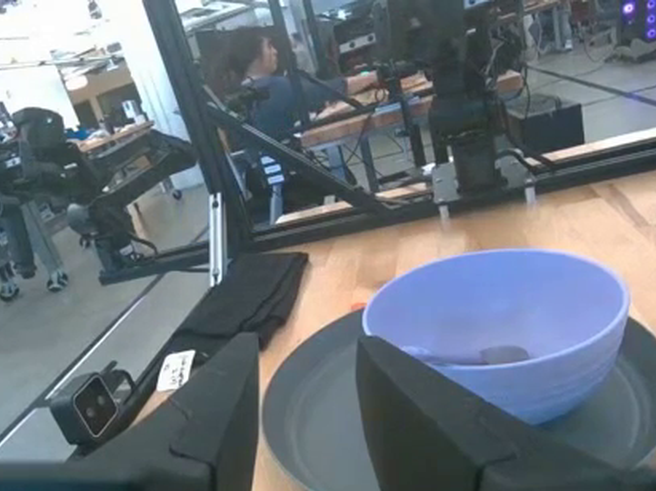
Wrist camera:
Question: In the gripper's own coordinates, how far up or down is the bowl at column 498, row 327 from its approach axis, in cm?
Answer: 10.8 down

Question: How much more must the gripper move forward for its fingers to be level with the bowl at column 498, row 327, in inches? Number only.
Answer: 9.9

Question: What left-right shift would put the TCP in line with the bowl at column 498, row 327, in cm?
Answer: 16.4 to the right

